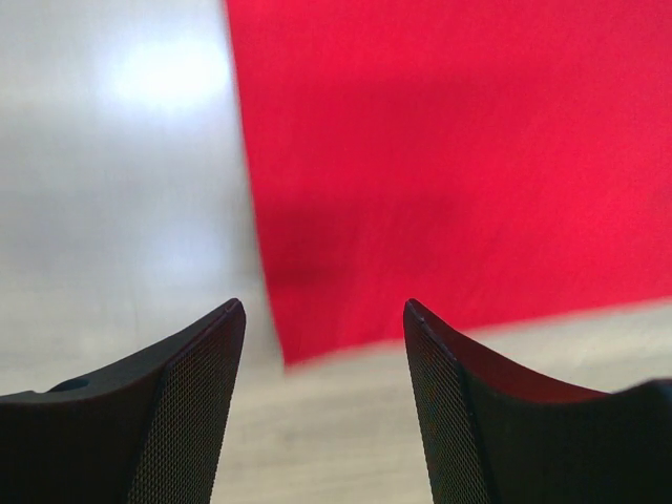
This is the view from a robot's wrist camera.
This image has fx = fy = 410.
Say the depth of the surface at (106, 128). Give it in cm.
17 centimeters.

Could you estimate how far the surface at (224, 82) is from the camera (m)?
0.17 meters.

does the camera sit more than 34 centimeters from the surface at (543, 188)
No.

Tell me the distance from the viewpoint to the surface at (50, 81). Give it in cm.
16 centimeters.

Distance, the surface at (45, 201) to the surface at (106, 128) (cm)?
4 centimeters.

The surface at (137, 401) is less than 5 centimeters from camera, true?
No.

